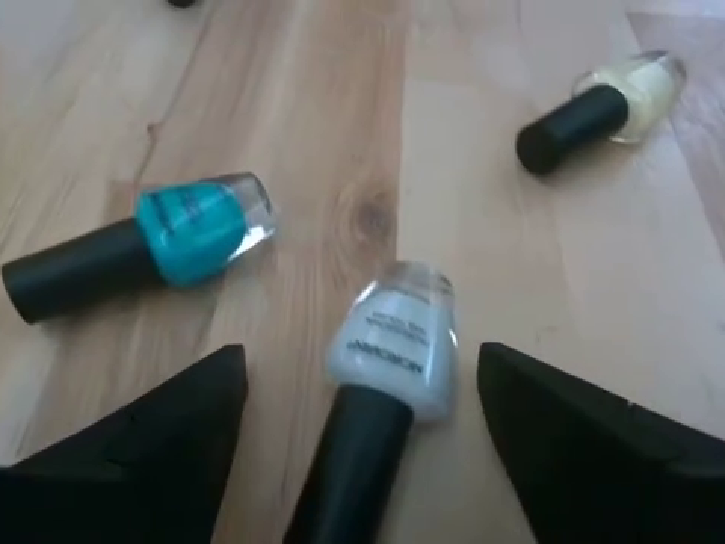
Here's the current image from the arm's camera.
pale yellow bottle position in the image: (621, 92)
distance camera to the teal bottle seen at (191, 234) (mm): 110
